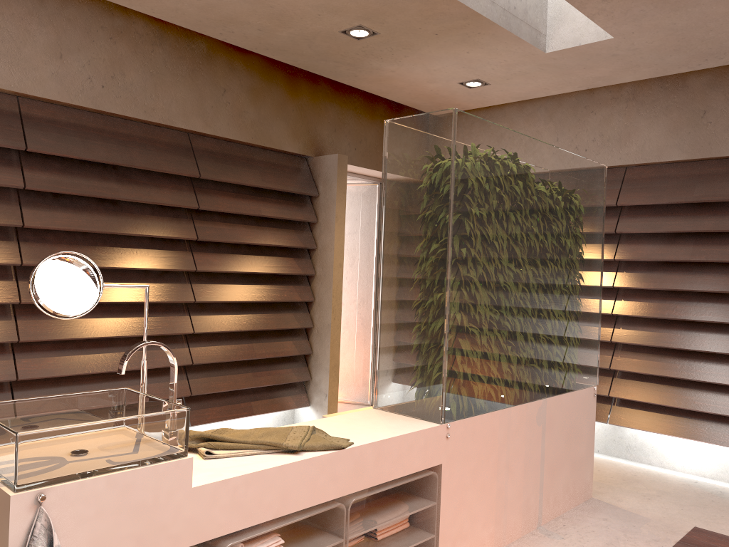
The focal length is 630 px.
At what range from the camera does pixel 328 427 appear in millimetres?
2278

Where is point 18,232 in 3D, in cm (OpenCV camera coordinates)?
(-174, -21, 317)

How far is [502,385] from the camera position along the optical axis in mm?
2704

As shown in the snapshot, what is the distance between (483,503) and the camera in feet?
8.62

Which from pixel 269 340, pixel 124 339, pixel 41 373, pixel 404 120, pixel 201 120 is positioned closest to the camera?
pixel 404 120

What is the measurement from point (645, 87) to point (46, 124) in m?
3.76

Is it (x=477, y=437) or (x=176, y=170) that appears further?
(x=176, y=170)

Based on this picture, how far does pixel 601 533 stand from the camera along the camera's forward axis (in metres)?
2.94

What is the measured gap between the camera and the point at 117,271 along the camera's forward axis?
140 inches

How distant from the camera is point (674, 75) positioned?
4.21 m

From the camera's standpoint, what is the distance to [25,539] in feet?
4.32

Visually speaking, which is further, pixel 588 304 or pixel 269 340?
pixel 269 340

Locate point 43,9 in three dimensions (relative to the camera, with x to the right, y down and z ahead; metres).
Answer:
(-1.64, -1.35, 3.22)

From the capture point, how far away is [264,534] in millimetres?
1868

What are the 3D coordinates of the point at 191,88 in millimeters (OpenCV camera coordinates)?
(-1054, -1128, 3854)

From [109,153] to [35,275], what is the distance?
6.50 ft

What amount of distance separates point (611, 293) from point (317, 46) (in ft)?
8.56

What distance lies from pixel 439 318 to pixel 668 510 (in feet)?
6.22

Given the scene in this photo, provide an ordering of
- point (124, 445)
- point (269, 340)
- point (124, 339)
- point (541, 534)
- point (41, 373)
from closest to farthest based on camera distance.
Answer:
point (124, 445), point (541, 534), point (41, 373), point (124, 339), point (269, 340)

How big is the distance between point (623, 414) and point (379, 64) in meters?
2.87

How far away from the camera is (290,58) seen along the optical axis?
13.0 ft

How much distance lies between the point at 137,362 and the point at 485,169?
226cm

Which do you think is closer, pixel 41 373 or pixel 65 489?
pixel 65 489
